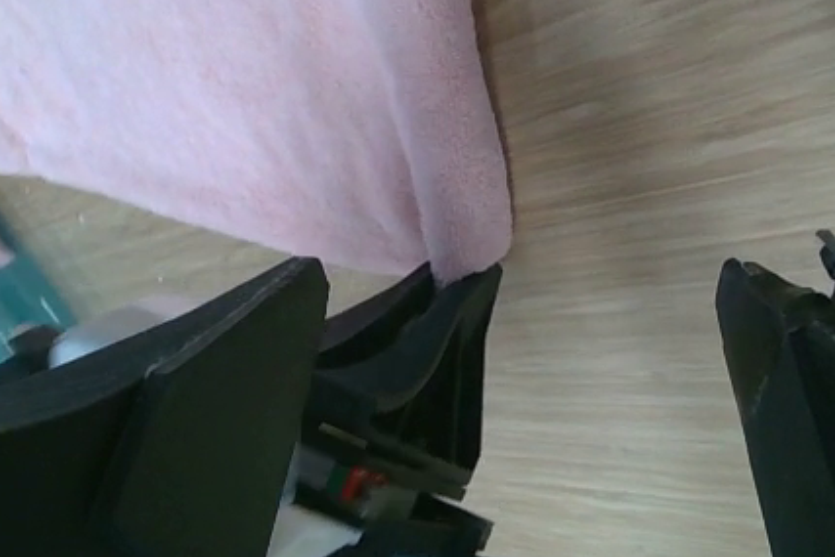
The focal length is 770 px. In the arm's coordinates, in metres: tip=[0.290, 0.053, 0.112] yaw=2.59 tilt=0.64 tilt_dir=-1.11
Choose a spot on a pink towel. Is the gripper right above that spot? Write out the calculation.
Pink towel: at (192, 10)
Where the gripper would land: (708, 84)
Error right in the picture ≈ -0.209 m
Error up in the picture ≈ -0.012 m, ignoring height (the point only appears above the landing spot because of the viewpoint)
Picture right, in the arm's axes = (cos(yaw), sin(yaw)) = (cos(2.59), sin(2.59)) = (-0.852, 0.524)
Picture up, in the arm's axes = (-sin(yaw), cos(yaw)) = (-0.524, -0.852)
Move = error right × picture right + error up × picture up = -0.209 × (-0.852, 0.524) + (-0.012) × (-0.524, -0.852) = (0.184, -0.099) m
Goal = tip + move = (0.290, 0.053) + (0.184, -0.099) = (0.474, -0.046) m
Length of the move = √(0.184² + (-0.099)²) = 0.209 m
Lined up (within 0.02 m)? 0.209 ≥ 0.02, so no
